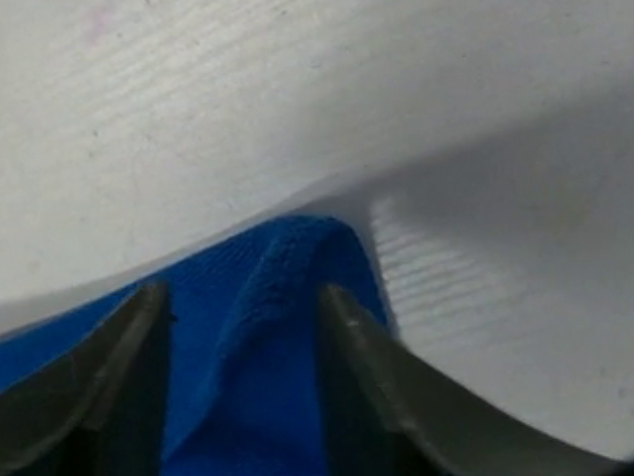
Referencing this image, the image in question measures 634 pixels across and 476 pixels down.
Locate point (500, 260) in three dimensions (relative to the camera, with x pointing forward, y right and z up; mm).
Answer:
(162, 37, -4)

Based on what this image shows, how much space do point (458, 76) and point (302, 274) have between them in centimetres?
5.6

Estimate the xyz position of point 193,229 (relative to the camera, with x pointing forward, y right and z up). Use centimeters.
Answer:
(18.7, -3.0, 0.2)

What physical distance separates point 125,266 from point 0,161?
0.148 ft

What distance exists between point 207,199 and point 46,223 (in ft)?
0.172

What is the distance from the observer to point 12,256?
215mm

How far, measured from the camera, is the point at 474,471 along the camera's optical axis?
0.066m

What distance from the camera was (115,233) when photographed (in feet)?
0.647

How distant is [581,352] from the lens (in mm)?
163

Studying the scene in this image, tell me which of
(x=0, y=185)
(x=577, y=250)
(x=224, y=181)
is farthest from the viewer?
(x=0, y=185)

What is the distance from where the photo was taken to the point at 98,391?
91mm

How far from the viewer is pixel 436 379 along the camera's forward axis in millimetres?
100

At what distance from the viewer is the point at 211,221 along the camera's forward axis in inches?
7.27

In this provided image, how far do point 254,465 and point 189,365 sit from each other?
0.095 ft

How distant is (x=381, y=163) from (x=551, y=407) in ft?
0.207

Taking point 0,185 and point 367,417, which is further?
point 0,185

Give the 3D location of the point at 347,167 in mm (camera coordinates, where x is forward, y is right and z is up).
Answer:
(166, 6, 15)

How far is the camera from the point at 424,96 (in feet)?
0.505

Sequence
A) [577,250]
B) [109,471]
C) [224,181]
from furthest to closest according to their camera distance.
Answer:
[224,181]
[577,250]
[109,471]

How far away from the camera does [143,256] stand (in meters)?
0.197

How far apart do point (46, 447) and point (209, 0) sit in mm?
115

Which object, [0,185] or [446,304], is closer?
[446,304]

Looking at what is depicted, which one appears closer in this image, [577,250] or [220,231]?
[577,250]
